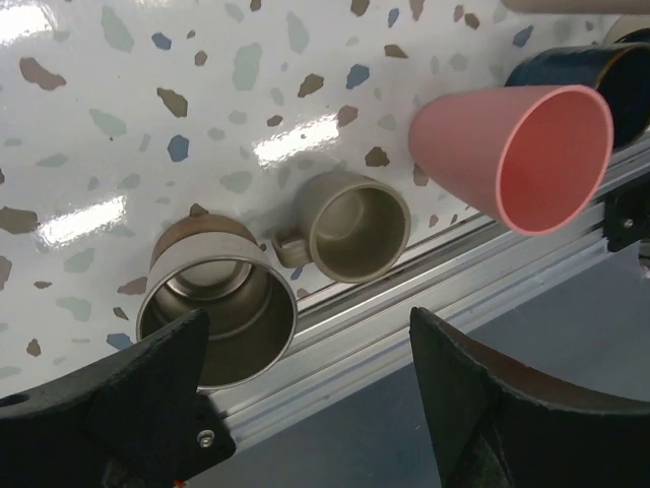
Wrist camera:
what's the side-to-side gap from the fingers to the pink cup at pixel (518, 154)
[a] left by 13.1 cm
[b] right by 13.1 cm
b
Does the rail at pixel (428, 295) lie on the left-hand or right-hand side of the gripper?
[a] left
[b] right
b
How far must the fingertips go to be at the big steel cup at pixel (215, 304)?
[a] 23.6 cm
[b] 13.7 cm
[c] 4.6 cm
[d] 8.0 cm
b
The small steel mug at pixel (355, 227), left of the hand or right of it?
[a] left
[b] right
b
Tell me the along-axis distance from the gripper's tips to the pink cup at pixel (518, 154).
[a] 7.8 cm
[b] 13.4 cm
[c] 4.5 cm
b
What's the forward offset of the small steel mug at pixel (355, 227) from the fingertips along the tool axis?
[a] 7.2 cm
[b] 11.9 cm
b
